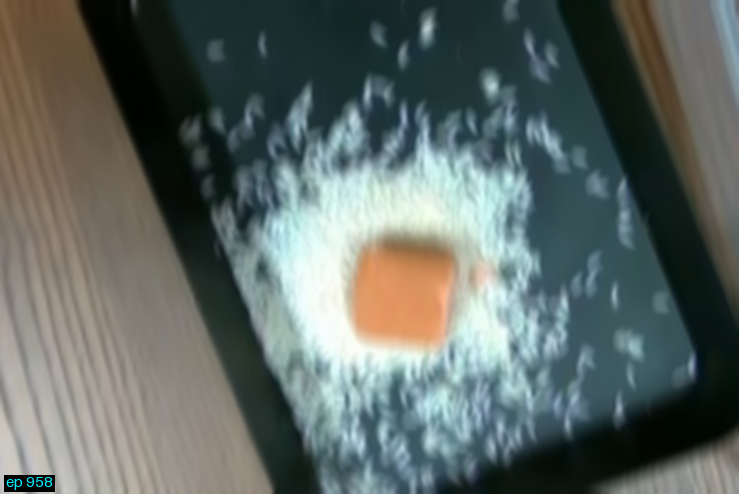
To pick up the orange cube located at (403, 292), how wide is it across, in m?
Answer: 0.039 m
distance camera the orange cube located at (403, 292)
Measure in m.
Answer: 0.356 m
